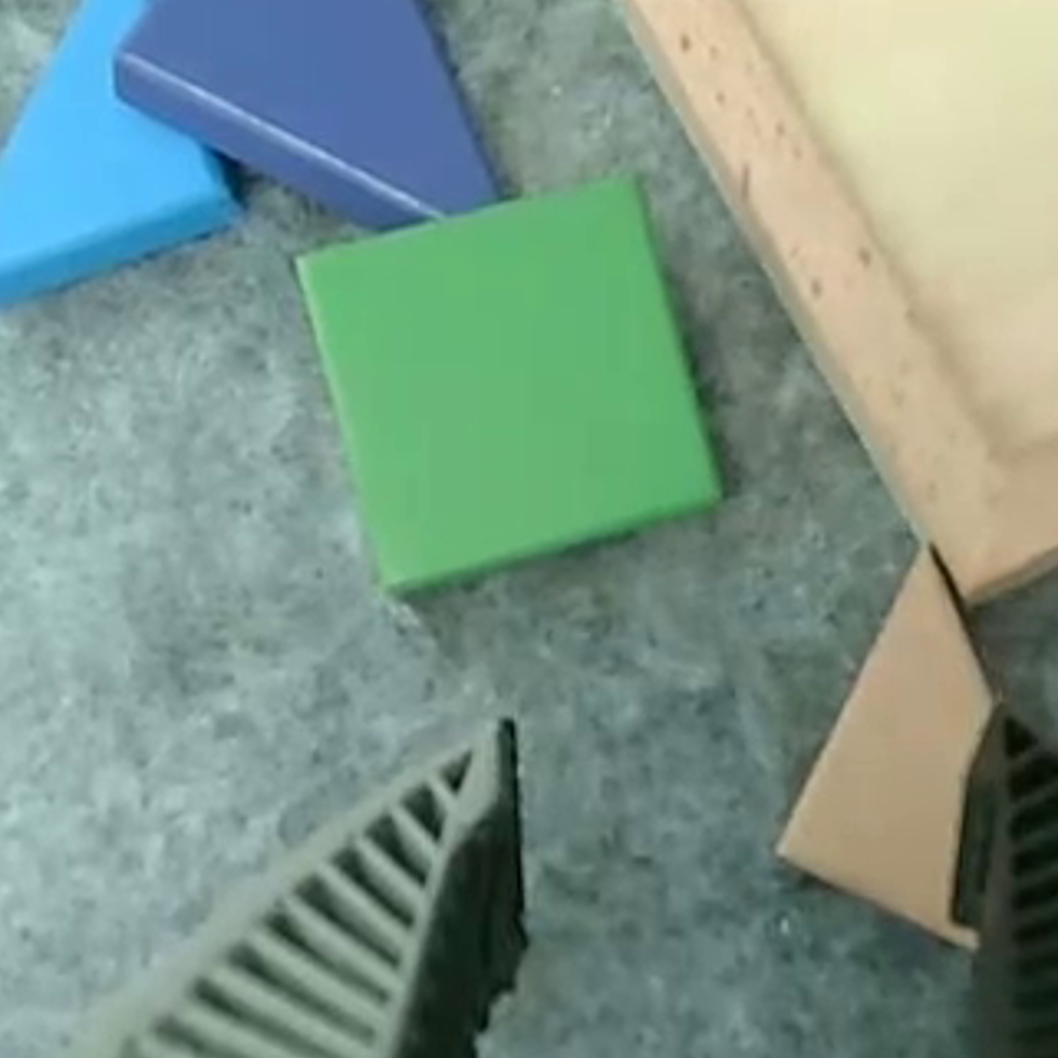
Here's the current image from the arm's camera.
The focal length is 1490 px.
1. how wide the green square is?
1.2 inches
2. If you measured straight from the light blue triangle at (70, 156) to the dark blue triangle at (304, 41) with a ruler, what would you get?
1.0 inches
